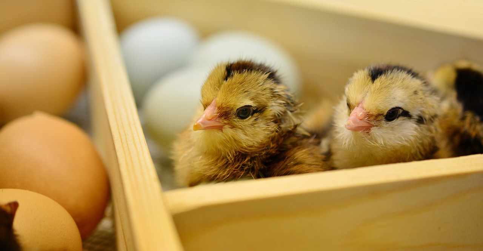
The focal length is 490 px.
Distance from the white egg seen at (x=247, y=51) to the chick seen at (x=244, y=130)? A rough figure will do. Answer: The distance of the chick seen at (x=244, y=130) from the white egg seen at (x=247, y=51) is about 95mm.
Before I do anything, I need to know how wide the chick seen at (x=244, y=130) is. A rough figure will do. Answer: The breadth of the chick seen at (x=244, y=130) is about 43mm.
